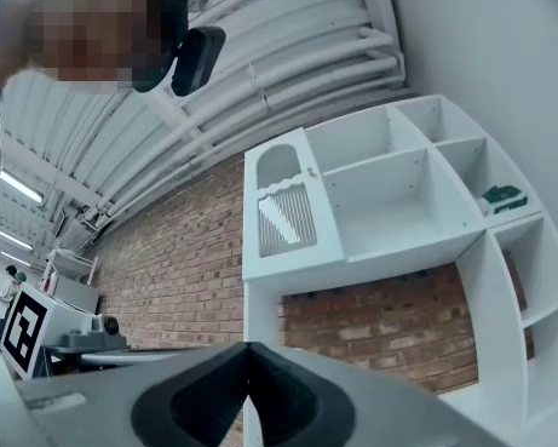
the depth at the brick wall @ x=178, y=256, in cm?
Around 124.3 centimetres.
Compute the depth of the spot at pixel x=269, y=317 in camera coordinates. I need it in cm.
It's 61.2 centimetres away.
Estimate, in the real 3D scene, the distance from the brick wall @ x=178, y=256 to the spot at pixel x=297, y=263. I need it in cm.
I'd say 110.3 centimetres.
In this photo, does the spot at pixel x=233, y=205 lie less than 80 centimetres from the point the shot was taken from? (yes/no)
No.
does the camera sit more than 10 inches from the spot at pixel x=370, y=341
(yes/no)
Yes.
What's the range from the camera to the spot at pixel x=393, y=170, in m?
Its depth is about 0.650 metres.
